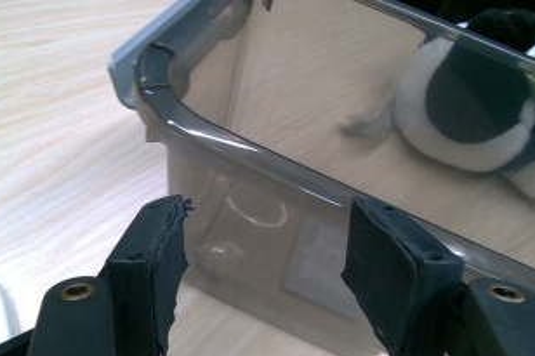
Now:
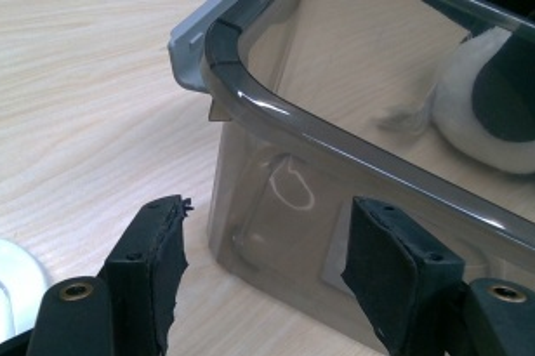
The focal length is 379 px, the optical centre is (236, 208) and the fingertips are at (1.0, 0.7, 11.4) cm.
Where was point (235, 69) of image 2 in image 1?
[164, 93]
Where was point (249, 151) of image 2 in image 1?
[198, 168]
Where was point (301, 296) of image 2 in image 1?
[263, 305]
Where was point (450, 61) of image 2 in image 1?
[407, 67]
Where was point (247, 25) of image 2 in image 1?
[181, 47]
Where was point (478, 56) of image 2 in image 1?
[429, 63]
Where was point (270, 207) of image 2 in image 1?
[228, 221]
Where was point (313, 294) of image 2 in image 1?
[275, 303]
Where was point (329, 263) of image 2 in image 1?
[291, 271]
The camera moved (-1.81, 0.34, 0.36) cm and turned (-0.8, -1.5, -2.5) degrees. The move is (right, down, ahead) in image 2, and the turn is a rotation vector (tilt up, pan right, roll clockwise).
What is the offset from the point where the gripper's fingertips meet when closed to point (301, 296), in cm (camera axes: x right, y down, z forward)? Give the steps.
Match in image 1: (263, 305)
Lens distortion: small
With the camera's turn undone = (263, 305) rotated by (0.8, 1.5, 2.5) degrees = (269, 301)
Disparity in x = 269 − 301 = -32 px
Pixels from centre = 269 − 236 = 33 px
Depth = (focal length × move right − pixels from centre × move ahead) ÷ disparity = (379 × (-1.81) − 33 × 0.36) ÷ (-32) = (-685.99 − 11.88) ÷ (-32) = -697.87 ÷ (-32) = 21.8 cm
Right of the camera = (x − centre x) × depth ÷ focal length = (301 − 236) × 21.8 ÷ 379 = 3.7 cm
Down from the camera = (y − centre y) × depth ÷ focal length = (296 − 208) × 21.8 ÷ 379 = 5.1 cm
Offset = (right, down, depth) − fingertips = (3.7, 5.1, 21.8) − (1.0, 0.7, 11.4) = (2.7, 4.4, 10.4) cm
Between the fingers? no
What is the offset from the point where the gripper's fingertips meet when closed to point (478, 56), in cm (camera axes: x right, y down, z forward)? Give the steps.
Match in image 1: (429, 63)
Lens distortion: small
With the camera's turn undone = (429, 63) rotated by (0.8, 1.5, 2.5) degrees = (449, 64)
Disparity in x = 449 − 478 = -29 px
Pixels from centre = 449 − 236 = 213 px
Depth = (focal length × move right − pixels from centre × move ahead) ÷ disparity = (379 × (-1.81) − 213 × 0.36) ÷ (-29) = (-685.99 − 76.68) ÷ (-29) = -762.67 ÷ (-29) = 26.3 cm
Right of the camera ≈ 17.0 cm
Down from the camera ≈ -10.7 cm
Offset = (right, down, depth) − fingertips = (17.0, -10.7, 26.3) − (1.0, 0.7, 11.4) = (16.0, -11.4, 14.9) cm
Between the fingers? no
